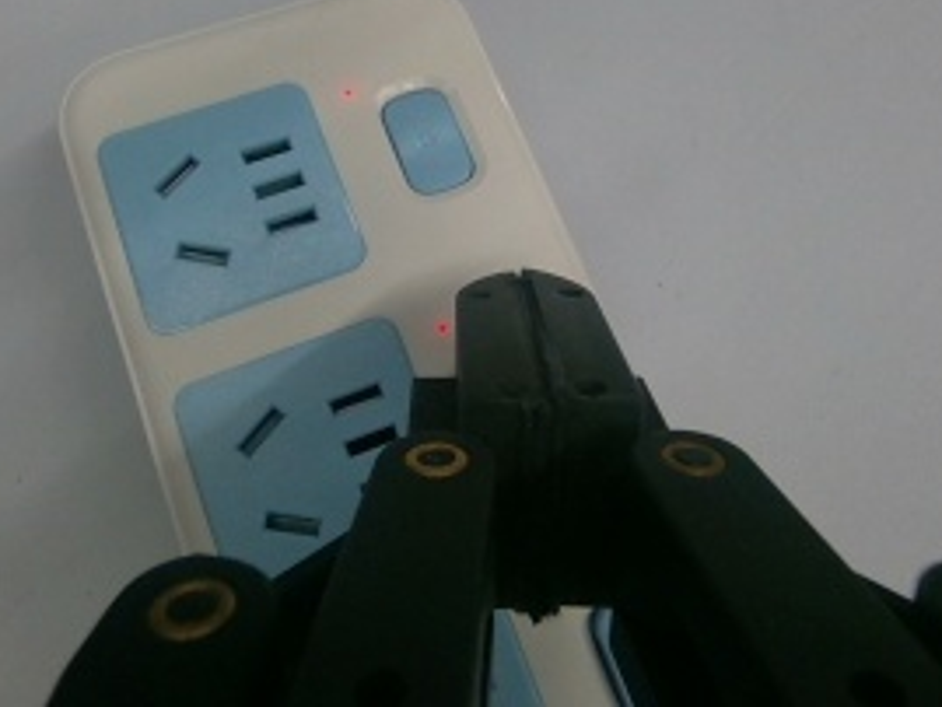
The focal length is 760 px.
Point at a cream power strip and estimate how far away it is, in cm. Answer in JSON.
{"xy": [232, 183], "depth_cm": 11.8}
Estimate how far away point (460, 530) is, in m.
0.062
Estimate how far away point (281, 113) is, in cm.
12.2
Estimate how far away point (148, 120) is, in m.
0.120
